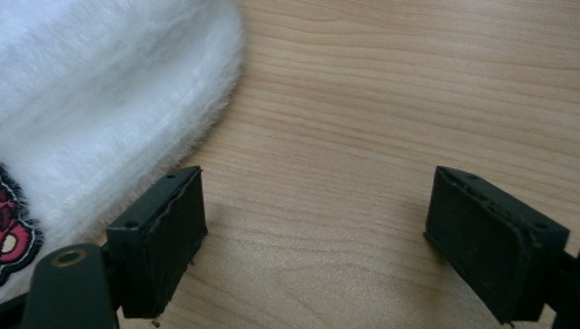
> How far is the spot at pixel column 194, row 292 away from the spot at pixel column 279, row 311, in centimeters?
Looks like 2.8 cm.
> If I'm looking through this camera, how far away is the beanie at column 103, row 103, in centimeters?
Depth: 10.2 cm.
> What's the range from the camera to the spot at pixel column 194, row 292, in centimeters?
The camera is 9.4 cm from the spot at pixel column 194, row 292.
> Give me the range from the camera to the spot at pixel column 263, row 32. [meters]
It's about 0.152 m away.
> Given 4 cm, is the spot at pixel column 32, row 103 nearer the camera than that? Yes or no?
No.
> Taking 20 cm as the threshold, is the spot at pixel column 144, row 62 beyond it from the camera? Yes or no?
No.
